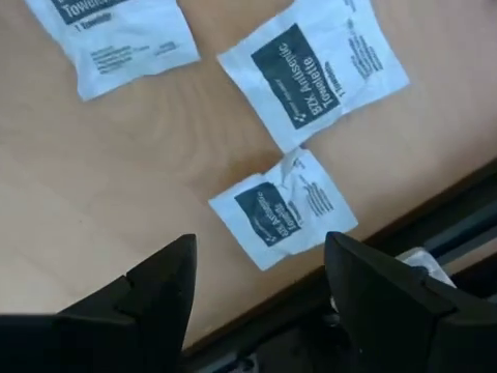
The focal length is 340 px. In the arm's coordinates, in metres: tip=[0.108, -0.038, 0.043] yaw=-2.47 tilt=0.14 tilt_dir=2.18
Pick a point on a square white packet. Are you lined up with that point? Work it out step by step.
Square white packet: at (280, 210)
Spot straight below the gripper: (252, 181)
Offset right in the image ~ 0.014 m
Offset up in the image ~ -0.016 m
Image right, in the arm's axes = (cos(yaw), sin(yaw)) = (cos(-2.47), sin(-2.47)) = (-0.783, -0.622)
Image up, in the arm's axes = (-sin(yaw), cos(yaw)) = (0.622, -0.783)
Move = offset right * image right + offset up * image up = 0.014 * (-0.783, -0.622) + (-0.016) * (0.622, -0.783) = (-0.021, 0.004) m
New position = tip + move = (0.108, -0.038) + (-0.021, 0.004) = (0.087, -0.034) m
Length of the move = sqrt((-0.021)**2 + 0.004**2) = 0.021 m
Lined up (within 0.02 m)? 0.021 >= 0.02, so no
